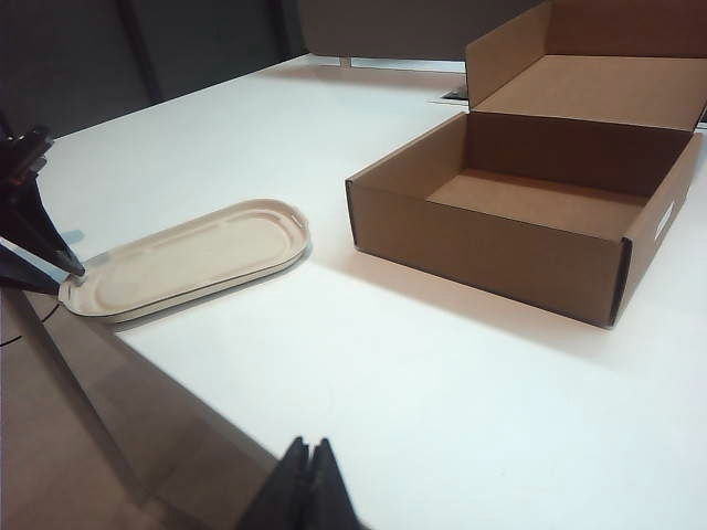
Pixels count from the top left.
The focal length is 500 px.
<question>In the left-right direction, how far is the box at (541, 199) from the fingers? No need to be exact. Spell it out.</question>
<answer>sixteen centimetres to the right</answer>
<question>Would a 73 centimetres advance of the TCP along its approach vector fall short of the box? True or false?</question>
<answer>false</answer>
